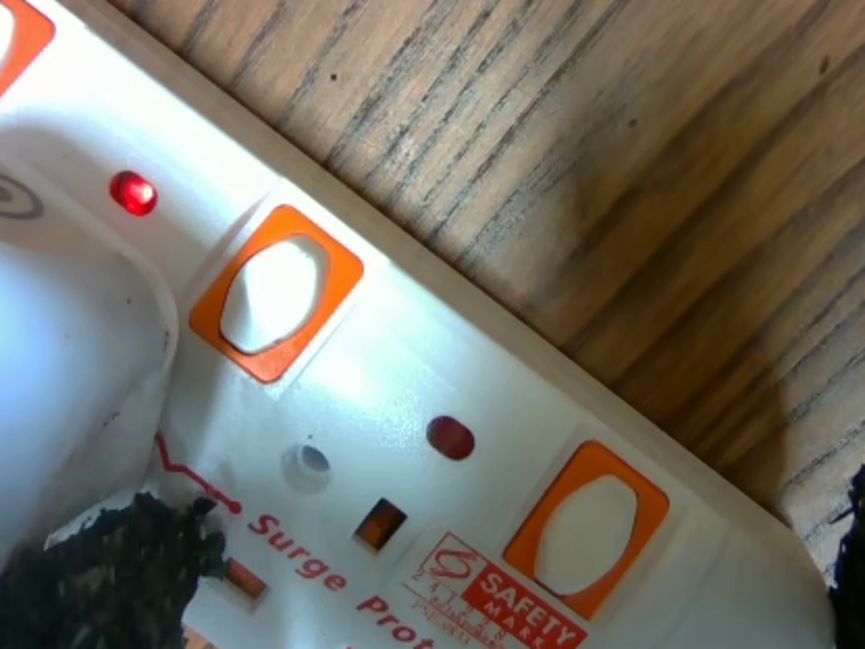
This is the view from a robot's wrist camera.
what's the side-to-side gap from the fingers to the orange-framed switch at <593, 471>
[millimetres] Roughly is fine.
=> right by 10
